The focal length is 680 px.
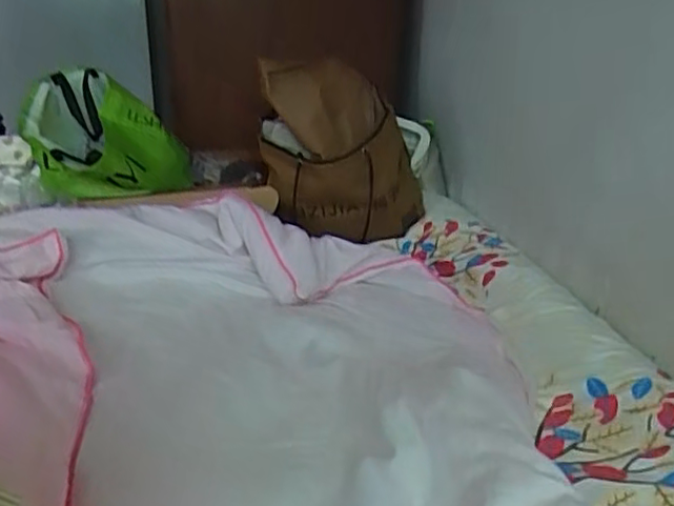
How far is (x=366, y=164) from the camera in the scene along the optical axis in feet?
4.052

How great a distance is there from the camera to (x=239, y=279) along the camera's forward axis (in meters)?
1.193

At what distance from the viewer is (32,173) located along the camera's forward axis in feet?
4.666

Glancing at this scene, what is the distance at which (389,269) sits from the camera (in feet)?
3.808

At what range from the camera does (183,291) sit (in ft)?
3.770

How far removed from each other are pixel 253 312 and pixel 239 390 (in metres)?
0.207

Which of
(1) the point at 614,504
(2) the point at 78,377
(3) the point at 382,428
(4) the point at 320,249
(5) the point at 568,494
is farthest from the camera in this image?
(4) the point at 320,249

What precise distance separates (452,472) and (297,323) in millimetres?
427

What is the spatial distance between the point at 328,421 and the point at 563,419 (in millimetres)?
287

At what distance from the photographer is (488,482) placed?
2.057 feet

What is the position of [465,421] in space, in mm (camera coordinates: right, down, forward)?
(132, 172, 694)

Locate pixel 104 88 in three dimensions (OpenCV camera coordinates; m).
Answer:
(-0.487, -0.344, 1.422)

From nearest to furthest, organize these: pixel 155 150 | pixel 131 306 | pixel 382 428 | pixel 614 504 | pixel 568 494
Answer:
1. pixel 568 494
2. pixel 614 504
3. pixel 382 428
4. pixel 131 306
5. pixel 155 150

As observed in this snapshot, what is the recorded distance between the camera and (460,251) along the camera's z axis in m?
1.234

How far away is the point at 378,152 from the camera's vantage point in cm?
126.8

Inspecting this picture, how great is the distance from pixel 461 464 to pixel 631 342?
0.357 metres

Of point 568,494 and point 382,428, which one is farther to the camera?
point 382,428

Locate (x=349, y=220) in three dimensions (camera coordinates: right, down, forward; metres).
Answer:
(0.025, -0.064, 1.332)

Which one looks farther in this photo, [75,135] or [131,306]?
[75,135]

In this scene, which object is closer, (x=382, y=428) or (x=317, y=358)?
(x=382, y=428)

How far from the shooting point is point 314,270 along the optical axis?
120.5 cm

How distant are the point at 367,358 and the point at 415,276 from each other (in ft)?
0.857

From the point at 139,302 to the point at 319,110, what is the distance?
1.616 ft
